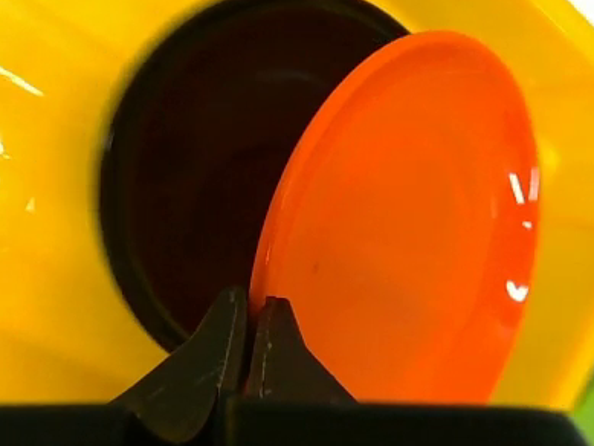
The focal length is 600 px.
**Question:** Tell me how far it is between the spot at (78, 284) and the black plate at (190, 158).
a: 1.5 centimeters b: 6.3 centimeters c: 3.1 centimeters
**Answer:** b: 6.3 centimeters

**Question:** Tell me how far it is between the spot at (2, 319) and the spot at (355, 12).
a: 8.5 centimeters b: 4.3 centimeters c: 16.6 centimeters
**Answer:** c: 16.6 centimeters

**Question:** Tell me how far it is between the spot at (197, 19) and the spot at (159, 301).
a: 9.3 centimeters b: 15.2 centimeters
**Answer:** a: 9.3 centimeters

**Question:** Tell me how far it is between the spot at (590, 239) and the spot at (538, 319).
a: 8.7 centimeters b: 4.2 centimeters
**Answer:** b: 4.2 centimeters

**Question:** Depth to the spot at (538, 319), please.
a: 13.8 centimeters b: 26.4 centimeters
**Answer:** b: 26.4 centimeters

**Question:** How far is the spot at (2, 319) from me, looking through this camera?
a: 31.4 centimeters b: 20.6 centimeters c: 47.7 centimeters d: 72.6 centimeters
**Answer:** b: 20.6 centimeters

